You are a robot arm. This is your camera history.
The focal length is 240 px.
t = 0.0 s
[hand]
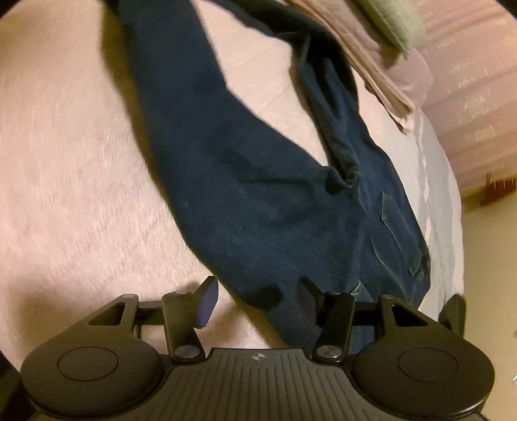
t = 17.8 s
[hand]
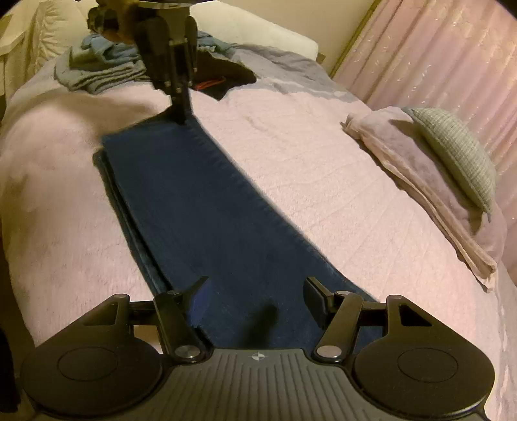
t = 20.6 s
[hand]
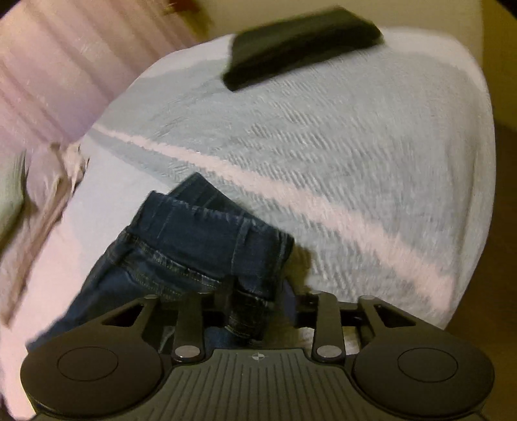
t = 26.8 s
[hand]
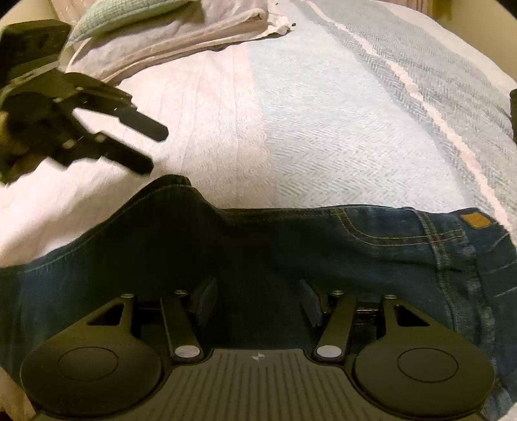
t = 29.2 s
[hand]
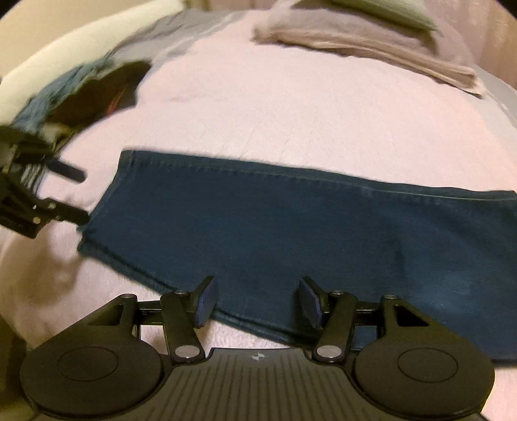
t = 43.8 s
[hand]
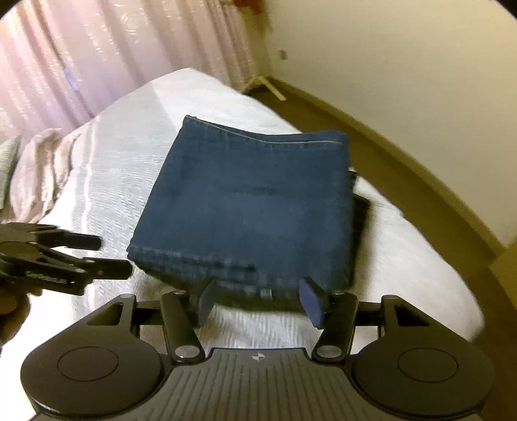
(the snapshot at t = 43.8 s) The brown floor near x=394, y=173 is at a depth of 107.8 cm.
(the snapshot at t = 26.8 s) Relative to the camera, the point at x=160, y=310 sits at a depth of 8.0 cm.
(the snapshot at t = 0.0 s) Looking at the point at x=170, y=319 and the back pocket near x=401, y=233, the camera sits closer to the point at x=170, y=319.
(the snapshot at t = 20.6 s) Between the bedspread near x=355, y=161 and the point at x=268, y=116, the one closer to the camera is the bedspread near x=355, y=161.
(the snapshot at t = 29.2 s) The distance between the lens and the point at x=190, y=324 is 7.3 cm.
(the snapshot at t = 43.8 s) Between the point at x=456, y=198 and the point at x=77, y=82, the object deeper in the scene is the point at x=77, y=82.
